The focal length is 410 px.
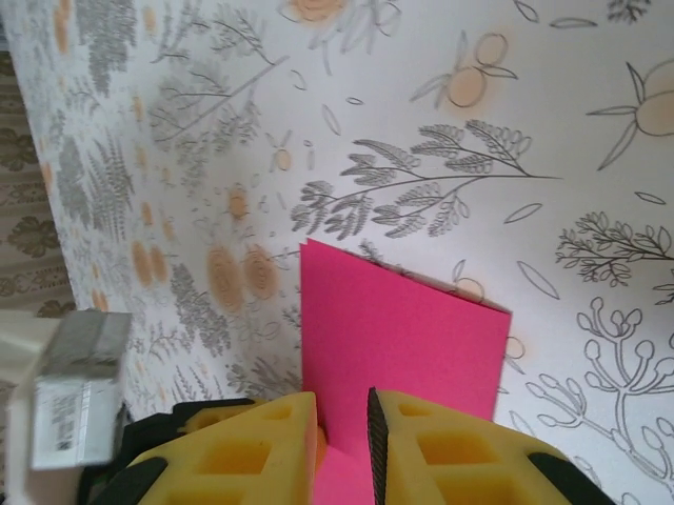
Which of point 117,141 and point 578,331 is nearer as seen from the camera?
point 578,331

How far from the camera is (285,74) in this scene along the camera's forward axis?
0.168 meters

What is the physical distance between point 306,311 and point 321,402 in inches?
1.84

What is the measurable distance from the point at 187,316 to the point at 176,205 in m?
0.083

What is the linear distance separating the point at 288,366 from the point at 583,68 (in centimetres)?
17.9

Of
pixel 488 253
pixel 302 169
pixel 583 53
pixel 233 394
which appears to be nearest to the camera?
pixel 583 53

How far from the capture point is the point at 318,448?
0.203m

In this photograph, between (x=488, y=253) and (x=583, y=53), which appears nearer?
(x=583, y=53)

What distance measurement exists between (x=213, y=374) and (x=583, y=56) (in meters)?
0.277

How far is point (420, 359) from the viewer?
0.485ft

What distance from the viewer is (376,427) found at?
0.080 metres

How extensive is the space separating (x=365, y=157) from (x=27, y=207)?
72.1 cm

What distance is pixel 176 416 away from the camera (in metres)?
0.189

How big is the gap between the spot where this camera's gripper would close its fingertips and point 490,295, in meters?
0.058

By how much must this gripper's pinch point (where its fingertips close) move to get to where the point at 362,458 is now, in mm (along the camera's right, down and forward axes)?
(9, 58, 92)

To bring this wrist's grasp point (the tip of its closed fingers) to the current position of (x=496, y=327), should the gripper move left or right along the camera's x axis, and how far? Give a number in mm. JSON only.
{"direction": "right", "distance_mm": 46}

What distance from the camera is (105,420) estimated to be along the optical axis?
13.9 centimetres

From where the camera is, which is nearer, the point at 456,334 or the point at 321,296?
the point at 456,334

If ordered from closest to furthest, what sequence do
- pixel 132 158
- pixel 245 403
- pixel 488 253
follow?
pixel 488 253 < pixel 245 403 < pixel 132 158

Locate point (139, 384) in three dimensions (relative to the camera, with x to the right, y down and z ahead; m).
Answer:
(-0.219, 0.145, 0.446)

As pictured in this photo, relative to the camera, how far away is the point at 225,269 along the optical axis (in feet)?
0.795

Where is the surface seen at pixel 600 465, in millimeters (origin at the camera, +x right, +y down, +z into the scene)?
(70, 58, 110)

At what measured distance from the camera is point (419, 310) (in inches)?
5.65

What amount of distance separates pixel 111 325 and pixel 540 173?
0.498 ft

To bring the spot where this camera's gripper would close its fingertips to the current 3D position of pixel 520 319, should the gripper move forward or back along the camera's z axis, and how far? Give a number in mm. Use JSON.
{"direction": "forward", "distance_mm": 24}

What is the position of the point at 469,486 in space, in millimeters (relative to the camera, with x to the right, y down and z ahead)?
(18, 33, 58)

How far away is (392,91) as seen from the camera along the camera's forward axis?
13.2 centimetres
